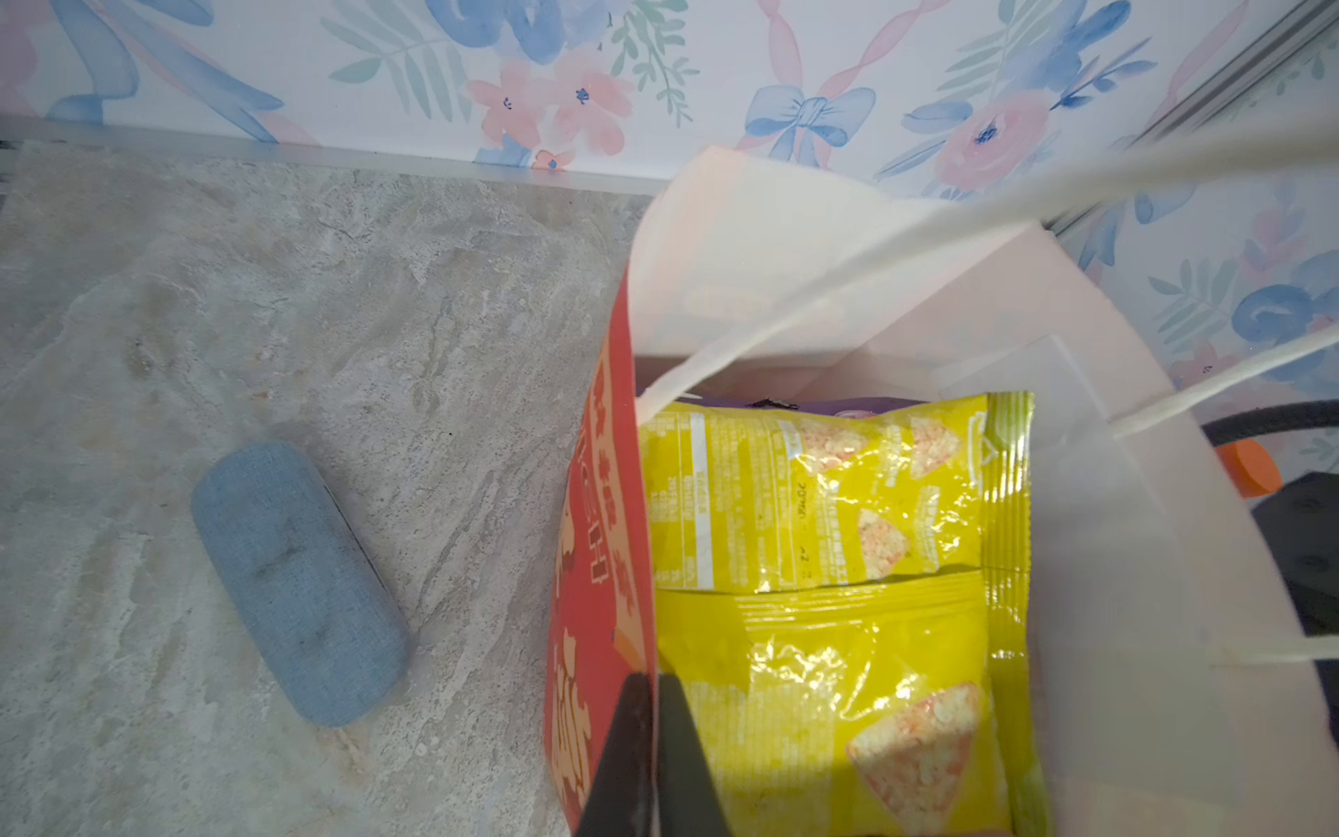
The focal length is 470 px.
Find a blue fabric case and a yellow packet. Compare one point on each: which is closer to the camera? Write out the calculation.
Blue fabric case: pixel (309, 594), depth ~ 25.0 cm
Yellow packet: pixel (788, 501), depth ~ 13.2 cm
Compare the depths: 13.2 < 25.0
Closer to the camera: yellow packet
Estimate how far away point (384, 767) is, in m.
0.261
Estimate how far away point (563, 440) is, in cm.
36.1
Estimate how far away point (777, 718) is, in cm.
12.3
